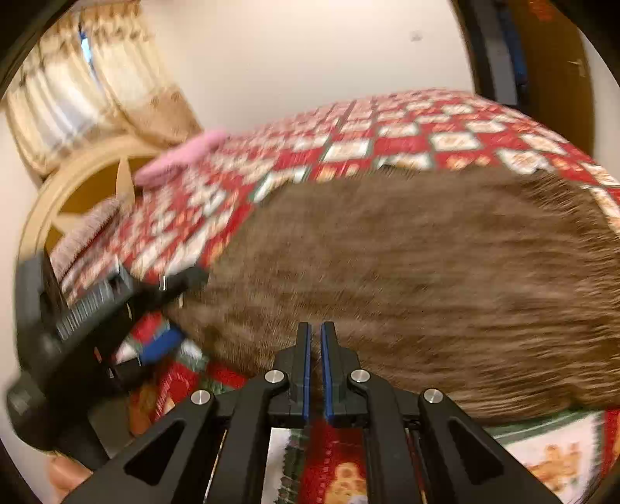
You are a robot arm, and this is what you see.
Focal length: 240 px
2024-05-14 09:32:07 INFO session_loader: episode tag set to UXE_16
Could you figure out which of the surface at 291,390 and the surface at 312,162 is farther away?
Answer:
surface at 312,162
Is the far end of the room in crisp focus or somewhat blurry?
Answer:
Somewhat blurry.
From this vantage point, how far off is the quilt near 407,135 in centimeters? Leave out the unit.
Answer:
35.9
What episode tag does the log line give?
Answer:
The log line gives the episode tag as UXE_16.
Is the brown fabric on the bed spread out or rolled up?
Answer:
The brown fabric is spread out across the bed.
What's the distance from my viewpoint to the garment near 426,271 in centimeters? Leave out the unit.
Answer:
14.6
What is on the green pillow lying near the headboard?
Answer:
The pillow there is pink, not green.
